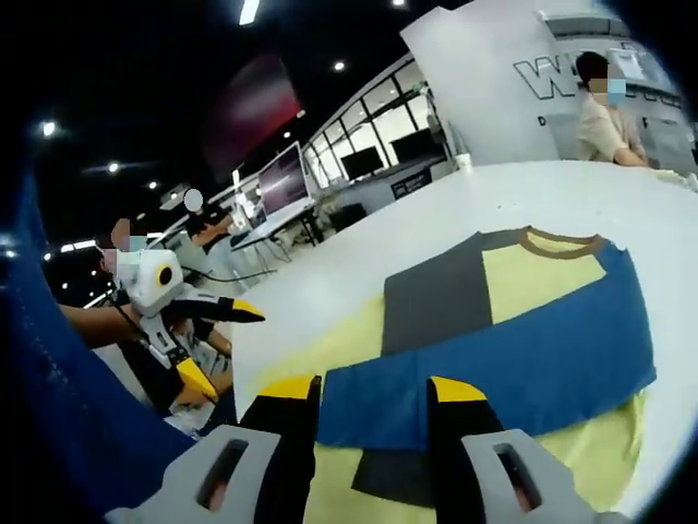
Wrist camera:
Find the distance between the point at [266, 205] and the camera. Report lengths in m. About 0.987 metres.
The point at [554, 205] farther than the point at [524, 276] by in m? About 0.107 metres.
What's the range from the camera to the point at [396, 355] in m? About 0.218 metres.
Estimate the real-world distance between the point at [524, 276] and the point at [396, 355]. Report lengths in m. About 0.181 metres.
depth from camera for the point at [356, 114]
Report lengths in m. About 4.115 metres.
Tell which is farther away: the point at [456, 99] or the point at [344, 318]. The point at [456, 99].
